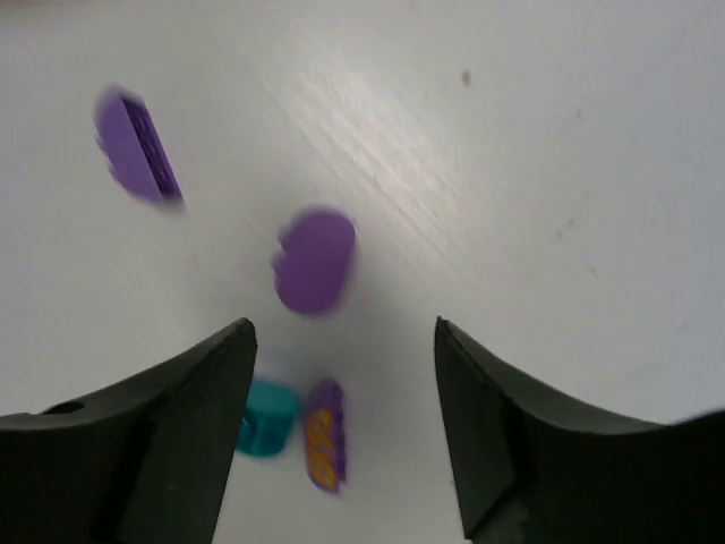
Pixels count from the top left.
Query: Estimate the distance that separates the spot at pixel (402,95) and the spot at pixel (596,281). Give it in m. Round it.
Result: approx 0.17 metres
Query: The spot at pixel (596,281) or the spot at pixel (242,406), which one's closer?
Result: The spot at pixel (242,406).
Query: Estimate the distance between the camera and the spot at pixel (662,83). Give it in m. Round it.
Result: The spot at pixel (662,83) sits about 0.27 metres away.
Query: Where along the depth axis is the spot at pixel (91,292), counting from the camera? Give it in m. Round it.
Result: Depth: 0.29 metres.
